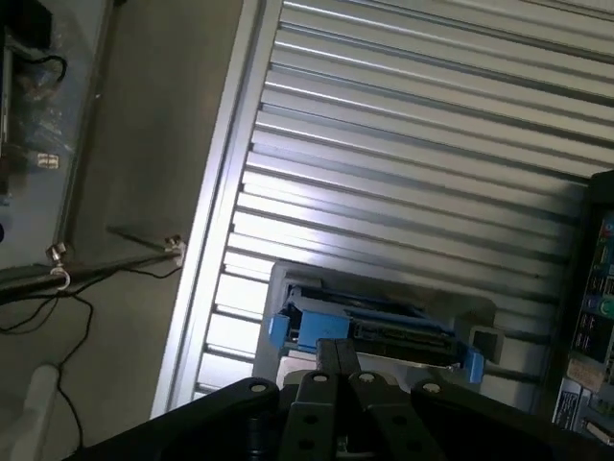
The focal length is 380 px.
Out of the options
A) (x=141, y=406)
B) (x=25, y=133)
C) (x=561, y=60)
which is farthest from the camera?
(x=141, y=406)

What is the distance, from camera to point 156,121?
1206 mm

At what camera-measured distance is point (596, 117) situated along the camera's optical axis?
357mm

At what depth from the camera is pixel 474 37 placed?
1.175 ft

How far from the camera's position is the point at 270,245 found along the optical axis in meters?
0.364

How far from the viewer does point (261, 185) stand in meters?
0.365

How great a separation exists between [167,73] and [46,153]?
1.426ft

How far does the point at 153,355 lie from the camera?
1.201 metres

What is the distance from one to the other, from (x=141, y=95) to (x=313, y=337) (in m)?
1.246

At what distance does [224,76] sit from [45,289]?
97.6cm

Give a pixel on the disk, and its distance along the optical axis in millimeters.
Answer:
(383, 323), 220 millimeters

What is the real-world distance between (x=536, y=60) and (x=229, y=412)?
415 mm

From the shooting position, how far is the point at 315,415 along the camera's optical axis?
0.086 metres

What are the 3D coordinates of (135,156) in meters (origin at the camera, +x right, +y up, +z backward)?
(-0.548, 0.253, -1.206)

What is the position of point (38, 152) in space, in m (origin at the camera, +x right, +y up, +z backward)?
(-0.752, 0.232, -1.048)

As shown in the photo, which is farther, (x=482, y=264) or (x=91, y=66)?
(x=91, y=66)

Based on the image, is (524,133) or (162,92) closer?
(524,133)

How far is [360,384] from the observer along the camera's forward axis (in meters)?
0.106
